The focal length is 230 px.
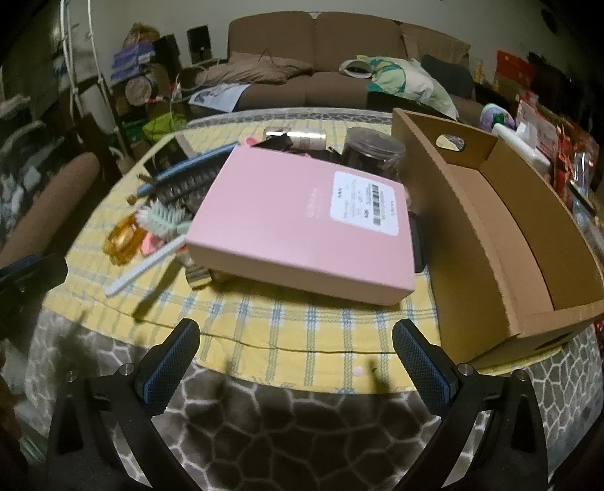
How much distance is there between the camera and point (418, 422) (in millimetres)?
121

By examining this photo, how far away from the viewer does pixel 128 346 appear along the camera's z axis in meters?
0.168

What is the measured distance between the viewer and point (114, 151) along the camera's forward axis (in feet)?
2.975

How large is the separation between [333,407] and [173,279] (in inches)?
7.53

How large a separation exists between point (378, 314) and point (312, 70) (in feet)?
5.134

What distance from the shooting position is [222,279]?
0.678ft

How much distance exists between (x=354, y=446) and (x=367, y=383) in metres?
0.052

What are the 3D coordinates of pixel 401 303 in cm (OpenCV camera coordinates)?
(9.4, 4.7, 19.0)

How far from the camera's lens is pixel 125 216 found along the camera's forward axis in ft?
0.977

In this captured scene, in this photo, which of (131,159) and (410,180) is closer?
(410,180)

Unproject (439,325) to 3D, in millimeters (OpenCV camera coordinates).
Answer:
(126, 66, 169)

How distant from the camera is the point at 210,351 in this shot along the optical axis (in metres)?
0.168

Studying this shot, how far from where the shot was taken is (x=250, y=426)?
13.1cm

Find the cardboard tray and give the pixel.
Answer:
(501, 211)

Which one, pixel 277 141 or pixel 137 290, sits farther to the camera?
pixel 277 141

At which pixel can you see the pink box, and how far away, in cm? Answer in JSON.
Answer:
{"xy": [298, 218], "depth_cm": 16.9}

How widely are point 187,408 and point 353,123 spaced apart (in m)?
0.573

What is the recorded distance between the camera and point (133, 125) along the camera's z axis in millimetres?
1148

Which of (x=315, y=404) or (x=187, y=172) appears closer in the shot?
(x=315, y=404)
